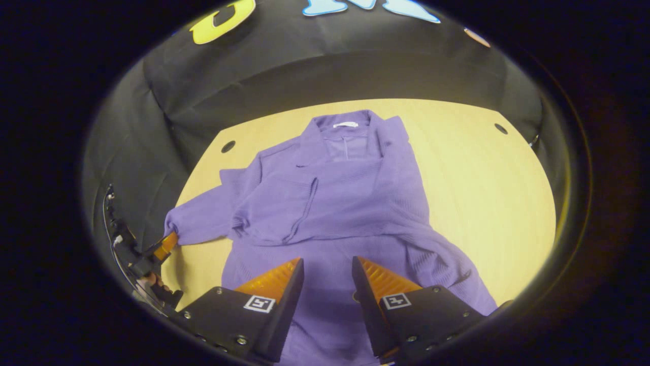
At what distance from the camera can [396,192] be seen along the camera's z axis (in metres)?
0.19

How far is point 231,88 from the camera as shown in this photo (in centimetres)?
37.1

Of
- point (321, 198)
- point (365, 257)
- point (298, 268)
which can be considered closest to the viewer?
point (298, 268)

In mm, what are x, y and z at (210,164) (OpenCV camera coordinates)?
(-351, -78, 401)

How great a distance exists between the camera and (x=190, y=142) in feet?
2.01

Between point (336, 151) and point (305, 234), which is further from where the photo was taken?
point (336, 151)

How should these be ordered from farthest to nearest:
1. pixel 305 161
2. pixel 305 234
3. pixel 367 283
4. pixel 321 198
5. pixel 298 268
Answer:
1. pixel 305 161
2. pixel 321 198
3. pixel 305 234
4. pixel 298 268
5. pixel 367 283

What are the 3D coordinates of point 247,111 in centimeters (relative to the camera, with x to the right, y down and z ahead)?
(-27.3, -29.8, 46.0)

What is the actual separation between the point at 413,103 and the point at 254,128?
1.605 ft

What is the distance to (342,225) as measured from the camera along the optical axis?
197mm

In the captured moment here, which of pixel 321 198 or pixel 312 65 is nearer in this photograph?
pixel 321 198

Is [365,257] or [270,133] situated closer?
[365,257]

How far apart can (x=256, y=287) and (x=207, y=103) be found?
67.6 cm

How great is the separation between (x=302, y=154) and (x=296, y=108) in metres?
0.26

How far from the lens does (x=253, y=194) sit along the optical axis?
0.26m

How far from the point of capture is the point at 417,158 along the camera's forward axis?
25.1 centimetres

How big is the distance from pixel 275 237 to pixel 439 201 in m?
0.24

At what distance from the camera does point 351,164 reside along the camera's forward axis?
0.25m

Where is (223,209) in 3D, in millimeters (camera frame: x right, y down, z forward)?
(-205, 50, 278)

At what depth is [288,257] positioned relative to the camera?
0.19 m

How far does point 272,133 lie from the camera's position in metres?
0.40

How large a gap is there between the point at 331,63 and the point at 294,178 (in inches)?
14.09

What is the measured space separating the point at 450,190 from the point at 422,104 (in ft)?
1.07
